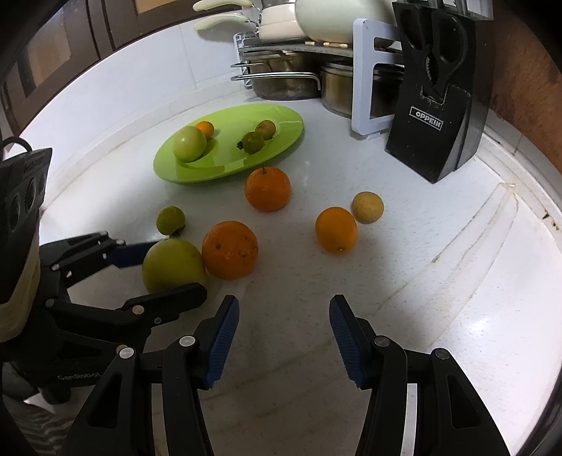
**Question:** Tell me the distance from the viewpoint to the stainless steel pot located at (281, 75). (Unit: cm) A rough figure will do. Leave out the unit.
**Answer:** 31

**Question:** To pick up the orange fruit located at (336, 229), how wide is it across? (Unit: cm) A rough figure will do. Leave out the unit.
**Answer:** 3

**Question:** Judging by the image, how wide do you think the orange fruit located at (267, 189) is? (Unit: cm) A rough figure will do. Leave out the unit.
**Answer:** 4

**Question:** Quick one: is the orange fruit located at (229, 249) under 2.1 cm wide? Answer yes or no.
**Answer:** No.

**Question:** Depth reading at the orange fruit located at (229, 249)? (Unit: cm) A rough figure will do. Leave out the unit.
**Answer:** 14

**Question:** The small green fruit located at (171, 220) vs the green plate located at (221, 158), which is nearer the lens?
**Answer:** small green fruit

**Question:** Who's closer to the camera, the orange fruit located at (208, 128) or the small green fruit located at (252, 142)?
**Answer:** small green fruit

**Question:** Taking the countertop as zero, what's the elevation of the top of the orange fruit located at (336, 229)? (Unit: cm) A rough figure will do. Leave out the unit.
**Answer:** 3

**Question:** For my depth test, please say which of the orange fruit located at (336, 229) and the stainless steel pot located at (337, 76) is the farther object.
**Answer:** stainless steel pot

